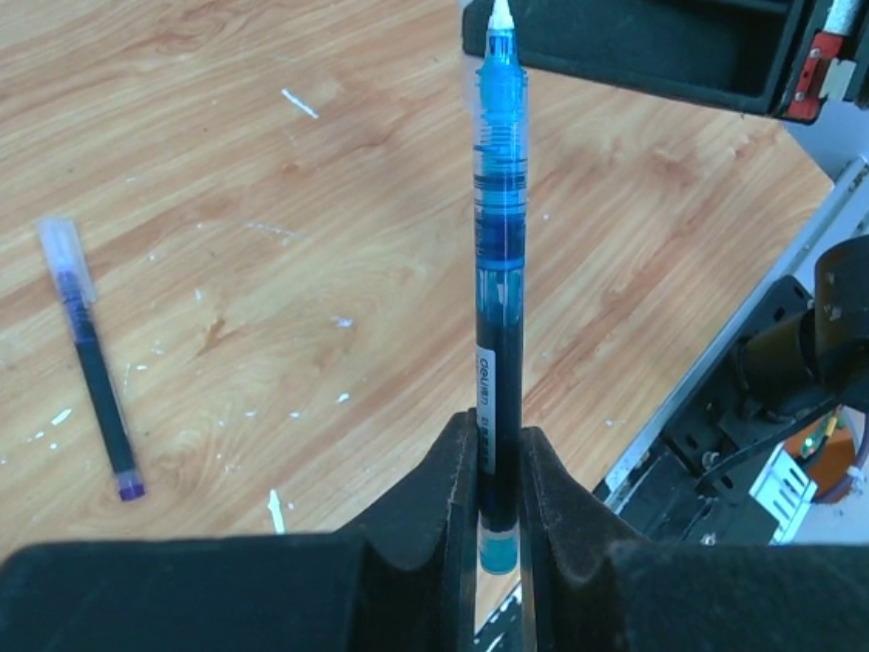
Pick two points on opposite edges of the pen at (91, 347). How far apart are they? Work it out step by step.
Physical size ≈ 13.9 cm
Edges: (53, 219), (137, 497)
Apparent size = √((137 - 53)² + (497 - 219)²) = 290 px
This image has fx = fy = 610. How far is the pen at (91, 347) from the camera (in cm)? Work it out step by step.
Depth = focal length × physical size / apparent size = 610 × 13.9 / 290 = 29.2 cm
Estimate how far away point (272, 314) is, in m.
0.320
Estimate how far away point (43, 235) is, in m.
0.281
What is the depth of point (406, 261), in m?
0.361
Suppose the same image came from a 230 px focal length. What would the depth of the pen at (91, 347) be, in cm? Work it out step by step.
Depth = focal length × physical size / apparent size = 230 × 13.9 / 290 = 11.0 cm
